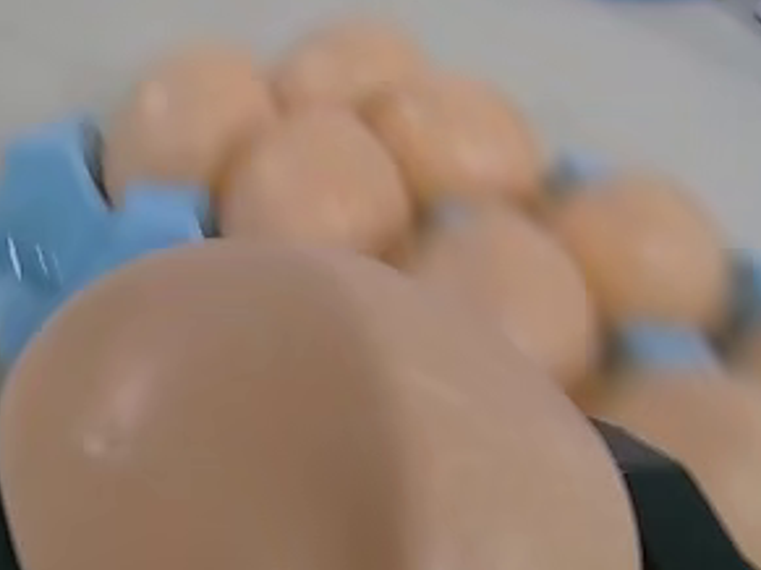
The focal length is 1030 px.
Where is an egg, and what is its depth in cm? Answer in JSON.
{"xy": [317, 526], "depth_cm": 6.4}
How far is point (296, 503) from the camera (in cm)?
6.5
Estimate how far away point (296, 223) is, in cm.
20.5
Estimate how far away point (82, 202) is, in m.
0.233
